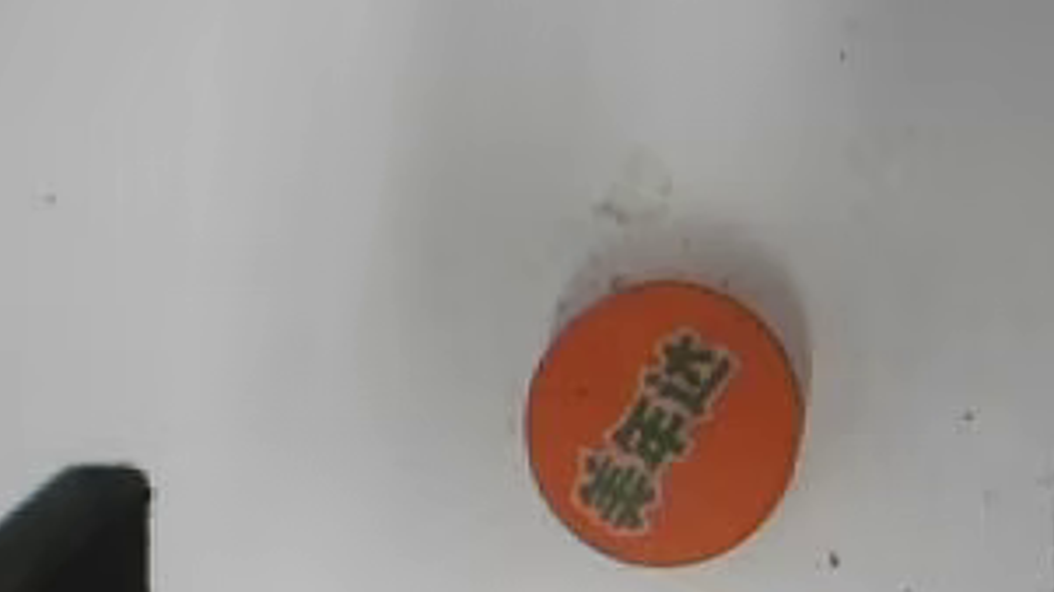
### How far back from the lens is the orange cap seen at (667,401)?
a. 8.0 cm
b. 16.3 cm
b.

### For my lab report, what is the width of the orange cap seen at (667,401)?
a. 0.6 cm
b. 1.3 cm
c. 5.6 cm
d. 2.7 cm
d.

